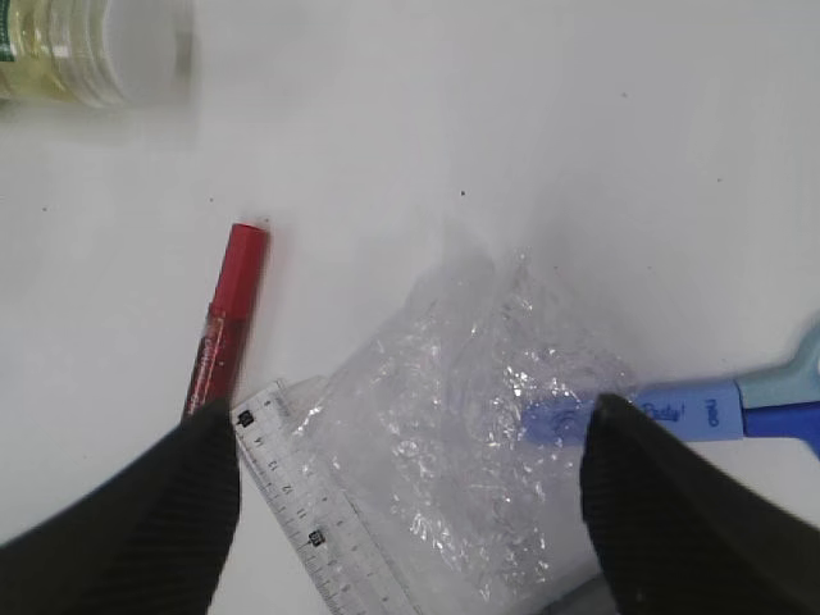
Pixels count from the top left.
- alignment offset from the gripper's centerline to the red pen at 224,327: left: 62 mm, then down: 32 mm
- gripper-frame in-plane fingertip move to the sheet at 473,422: right: 24 mm, then down: 61 mm
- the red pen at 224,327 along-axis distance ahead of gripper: 96 mm
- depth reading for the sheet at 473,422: 218 mm
